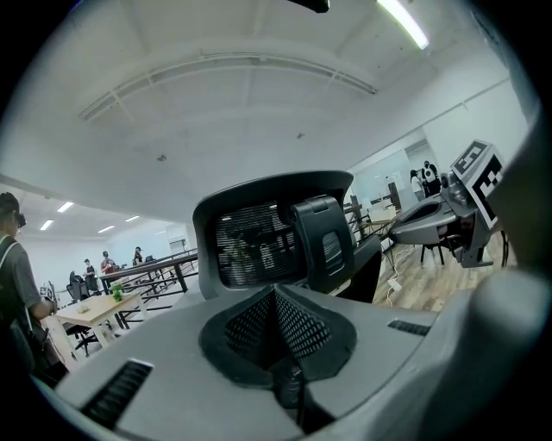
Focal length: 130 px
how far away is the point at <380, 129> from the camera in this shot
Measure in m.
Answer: Roughly 2.1 meters.
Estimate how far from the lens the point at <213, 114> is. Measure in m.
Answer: Roughly 1.9 meters.
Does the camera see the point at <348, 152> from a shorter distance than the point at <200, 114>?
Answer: No.
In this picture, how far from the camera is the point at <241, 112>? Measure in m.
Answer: Roughly 2.1 meters.
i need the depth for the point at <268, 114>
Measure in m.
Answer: Roughly 2.4 meters.
